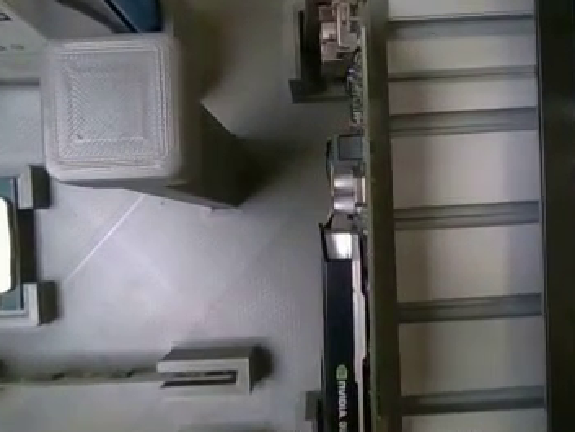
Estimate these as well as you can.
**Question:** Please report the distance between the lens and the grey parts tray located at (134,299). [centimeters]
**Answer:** 26.8

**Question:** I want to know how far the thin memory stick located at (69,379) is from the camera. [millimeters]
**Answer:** 262

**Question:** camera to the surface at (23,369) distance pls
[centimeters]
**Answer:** 26.9

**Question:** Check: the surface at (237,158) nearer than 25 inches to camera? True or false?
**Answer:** True.

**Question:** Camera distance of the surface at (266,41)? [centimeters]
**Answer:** 26.9

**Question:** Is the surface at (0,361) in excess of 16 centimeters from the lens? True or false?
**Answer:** True.

